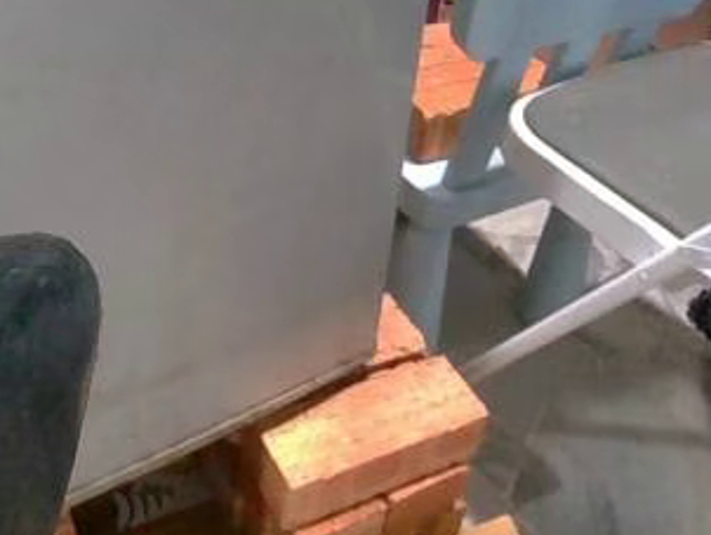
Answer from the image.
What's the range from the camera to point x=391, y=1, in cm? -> Roughly 66.5 cm
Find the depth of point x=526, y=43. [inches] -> Roughly 34.6 in
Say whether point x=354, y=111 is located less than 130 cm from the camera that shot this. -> Yes
